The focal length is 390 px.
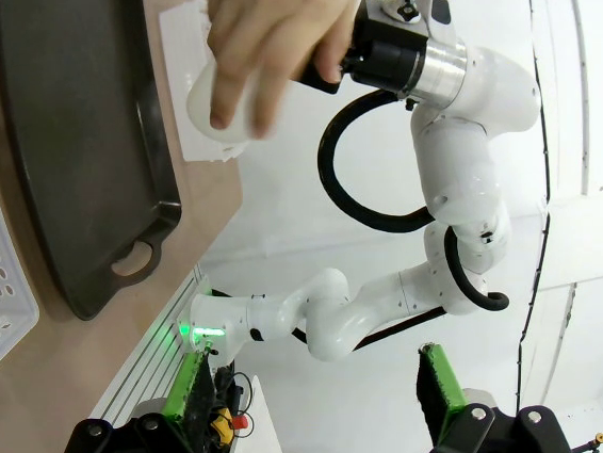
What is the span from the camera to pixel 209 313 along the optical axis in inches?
37.07

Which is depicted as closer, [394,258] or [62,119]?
[62,119]

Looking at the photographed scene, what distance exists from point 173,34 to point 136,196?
0.287 metres

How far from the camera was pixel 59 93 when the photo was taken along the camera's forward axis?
321mm

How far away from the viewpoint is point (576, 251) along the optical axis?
4.963ft

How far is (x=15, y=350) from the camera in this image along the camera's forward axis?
9.41 inches

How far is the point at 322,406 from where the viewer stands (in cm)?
205.3

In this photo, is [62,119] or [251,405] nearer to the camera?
[62,119]

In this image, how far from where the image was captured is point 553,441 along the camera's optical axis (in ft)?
0.231

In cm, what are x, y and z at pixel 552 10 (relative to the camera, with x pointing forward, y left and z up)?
(113.7, -99.9, 87.6)

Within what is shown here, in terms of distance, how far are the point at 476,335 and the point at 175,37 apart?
1.844 meters

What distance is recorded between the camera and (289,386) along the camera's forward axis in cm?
202.2

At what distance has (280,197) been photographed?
1.778 metres

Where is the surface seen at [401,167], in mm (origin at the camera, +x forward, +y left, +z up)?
(1692, -449, 266)

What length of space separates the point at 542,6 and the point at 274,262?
5.565 ft

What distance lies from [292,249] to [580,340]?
5.619 feet

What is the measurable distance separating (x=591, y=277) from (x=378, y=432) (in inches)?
59.87

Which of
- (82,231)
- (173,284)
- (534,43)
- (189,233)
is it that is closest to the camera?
(82,231)

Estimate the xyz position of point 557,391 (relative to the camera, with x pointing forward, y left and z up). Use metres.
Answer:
(1.891, -1.615, -1.023)

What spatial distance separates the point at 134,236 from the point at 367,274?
148.7 cm

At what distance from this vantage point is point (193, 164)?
0.692 m

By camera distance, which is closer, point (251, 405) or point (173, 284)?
point (173, 284)

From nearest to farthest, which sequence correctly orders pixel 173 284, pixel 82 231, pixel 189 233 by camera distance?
1. pixel 82 231
2. pixel 173 284
3. pixel 189 233
